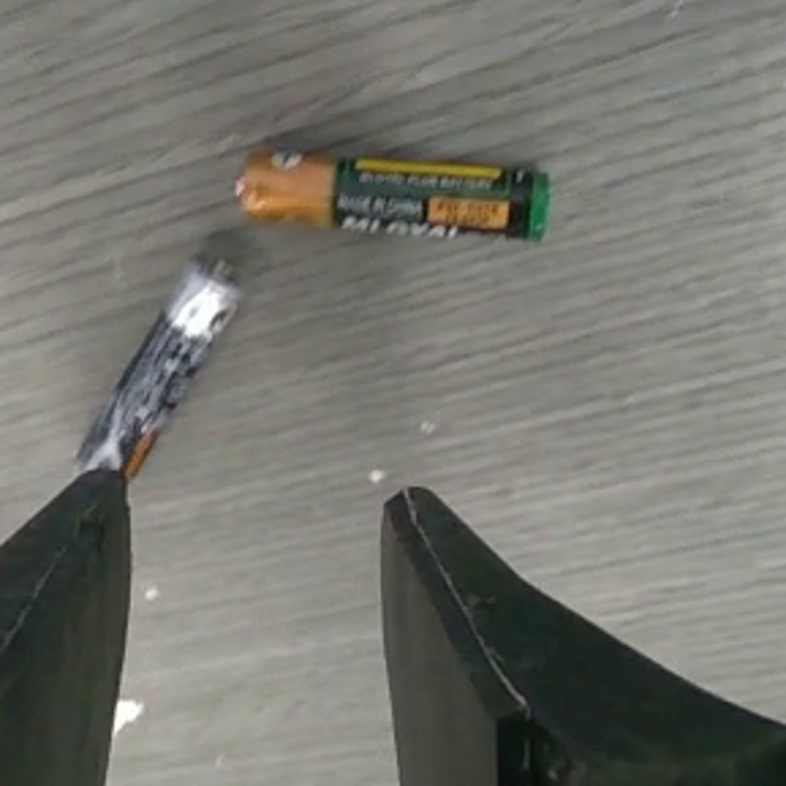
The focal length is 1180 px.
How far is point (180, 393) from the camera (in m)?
0.180
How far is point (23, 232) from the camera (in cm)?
18.3
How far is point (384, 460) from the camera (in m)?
0.185
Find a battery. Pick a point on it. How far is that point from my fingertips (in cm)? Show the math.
Where the fingertips would meet: at (251, 515), depth ≈ 14.9 cm
Battery: at (433, 199), depth ≈ 16.0 cm
Ahead = object depth - fingertip depth = 16.0 - 14.9 = 1.1 cm
Right of the fingertips ≈ 2.5 cm
Down from the fingertips ≈ -4.2 cm
Straight-line distance = √(ahead² + right² + down²) = √(1.1² + 2.5² + (-4.2)²) = 5.0 cm
